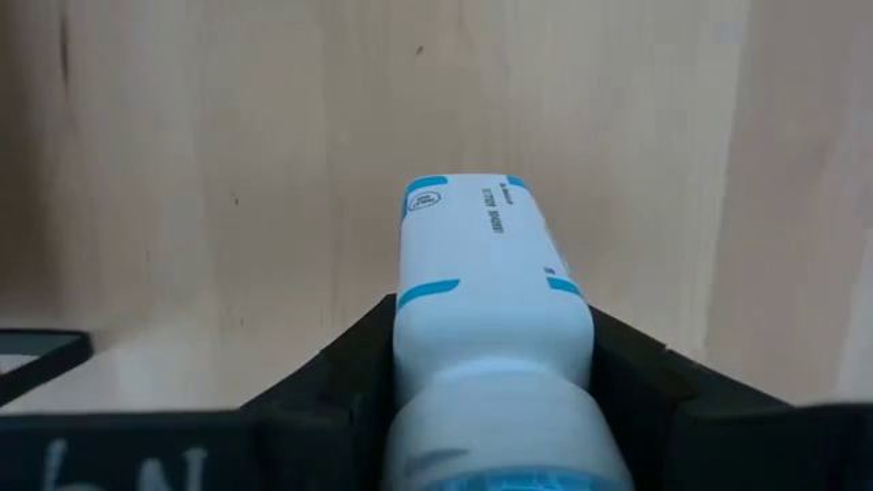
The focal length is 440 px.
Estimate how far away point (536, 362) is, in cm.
7.0
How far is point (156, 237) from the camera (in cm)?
17.1
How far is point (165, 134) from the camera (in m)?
0.164
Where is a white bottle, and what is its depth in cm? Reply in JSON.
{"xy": [498, 428], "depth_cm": 5.9}
